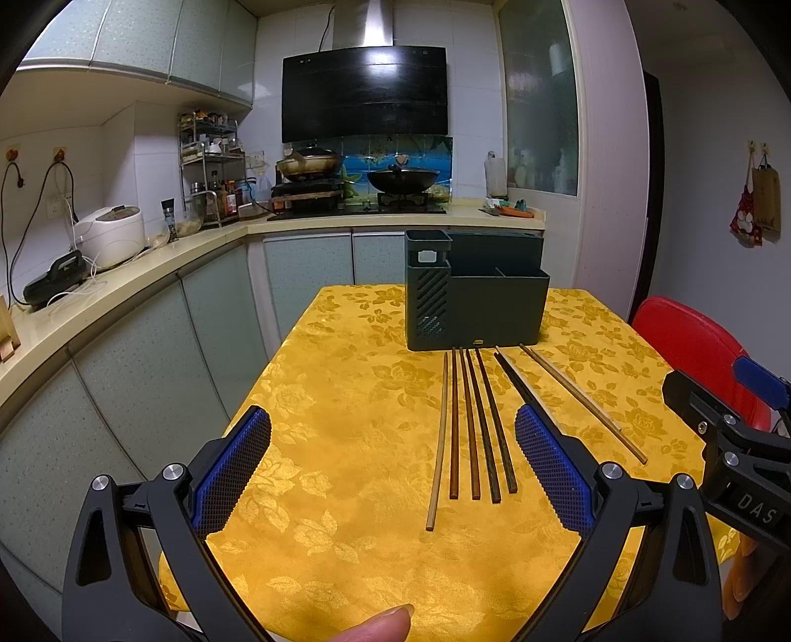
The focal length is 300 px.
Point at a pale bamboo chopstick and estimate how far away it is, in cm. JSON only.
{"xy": [443, 413], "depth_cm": 32.1}
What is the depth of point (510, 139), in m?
1.295
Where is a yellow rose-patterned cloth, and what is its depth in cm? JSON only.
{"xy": [325, 542], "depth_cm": 18.6}
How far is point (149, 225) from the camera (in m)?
0.880
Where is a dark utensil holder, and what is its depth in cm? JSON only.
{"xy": [476, 291], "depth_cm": 39.9}
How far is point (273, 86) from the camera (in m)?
1.217
